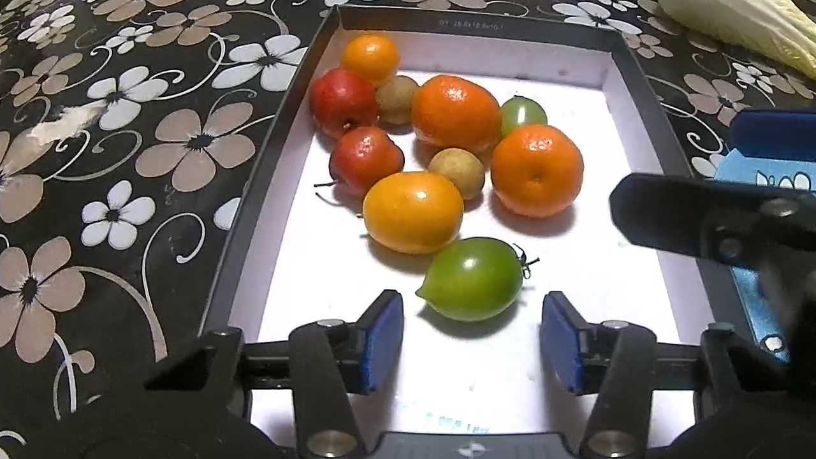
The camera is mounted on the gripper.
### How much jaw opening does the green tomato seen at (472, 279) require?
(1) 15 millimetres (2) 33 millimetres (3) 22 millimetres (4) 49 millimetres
2

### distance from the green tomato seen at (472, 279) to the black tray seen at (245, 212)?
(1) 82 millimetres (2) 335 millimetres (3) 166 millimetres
1

